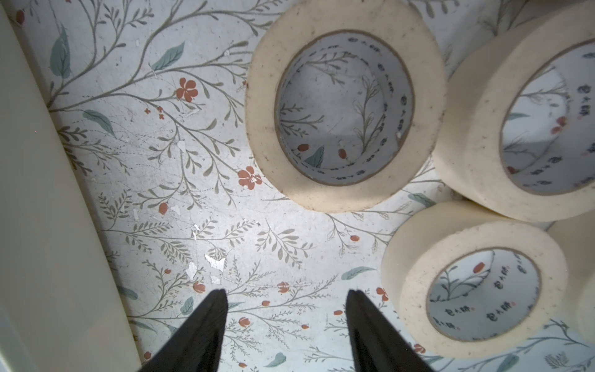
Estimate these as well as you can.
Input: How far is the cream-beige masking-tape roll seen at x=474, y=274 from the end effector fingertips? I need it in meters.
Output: 0.203
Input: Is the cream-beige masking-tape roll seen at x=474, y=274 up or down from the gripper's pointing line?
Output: down
